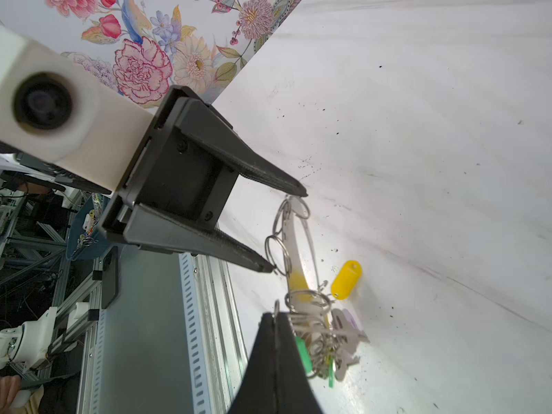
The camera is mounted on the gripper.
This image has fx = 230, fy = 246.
Prompt: In this image, which is closer: the surface at (249,302) or the yellow tag at (346,279)?
Response: The yellow tag at (346,279).

Prompt: In this picture, how far from the camera is the surface at (357,311)?
Response: 281mm.

Prompt: Find the depth of the surface at (438,156).
Response: 273mm.

Prompt: I'm trying to figure out if the surface at (44,116) or the surface at (195,188) is closer to the camera. Which?
Response: The surface at (44,116).

Prompt: How far do you reckon the surface at (357,311) is from the yellow tag at (346,279)?
Response: 36mm.

Prompt: Of the surface at (318,130) and the surface at (316,17), which lies nearer to the camera?
Response: The surface at (318,130).

Prompt: distance the surface at (44,116) and the surface at (438,156)
Response: 336mm.

